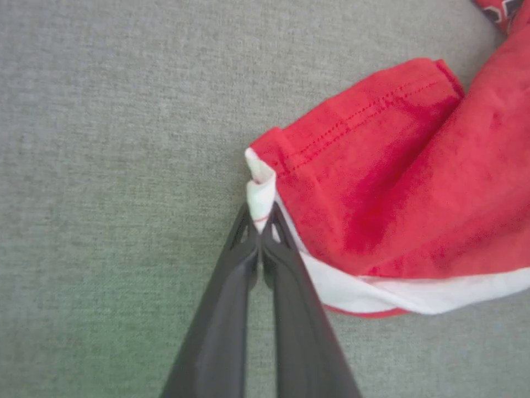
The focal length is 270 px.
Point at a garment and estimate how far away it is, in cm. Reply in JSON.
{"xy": [439, 183], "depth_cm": 11.5}
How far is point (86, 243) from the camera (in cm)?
9.8
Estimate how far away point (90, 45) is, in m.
0.106
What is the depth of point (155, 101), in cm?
10.8
